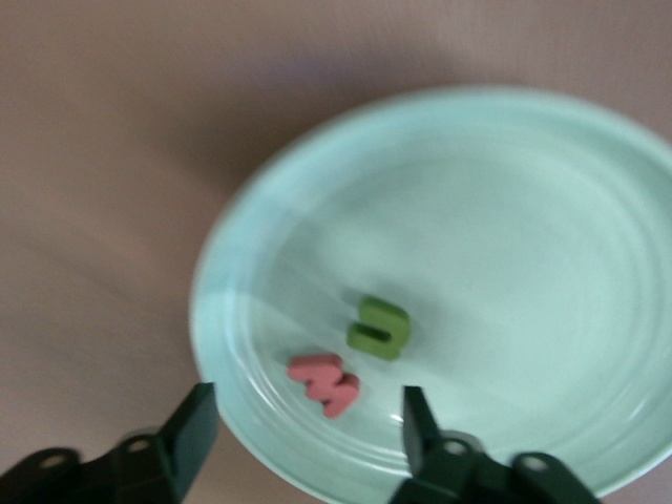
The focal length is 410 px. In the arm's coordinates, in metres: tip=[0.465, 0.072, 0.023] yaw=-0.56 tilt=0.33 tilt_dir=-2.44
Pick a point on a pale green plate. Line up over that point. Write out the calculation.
Pale green plate: pixel (505, 214)
Where the gripper would land: (318, 367)
Error right in the image ~ 0.071 m
Error up in the image ~ 0.073 m
Image right, in the arm's axes = (cos(yaw), sin(yaw)) = (cos(-0.56), sin(-0.56)) = (0.847, -0.531)
Image up, in the arm's axes = (-sin(yaw), cos(yaw)) = (0.531, 0.847)
Move = error right * image right + error up * image up = 0.071 * (0.847, -0.531) + 0.073 * (0.531, 0.847) = (0.099, 0.024) m
New position = tip + move = (0.465, 0.072) + (0.099, 0.024) = (0.564, 0.096) m
Length of the move = sqrt(0.099**2 + 0.024**2) = 0.102 m
Lined up already (within 0.02 m)? 0.102 >= 0.02, so no
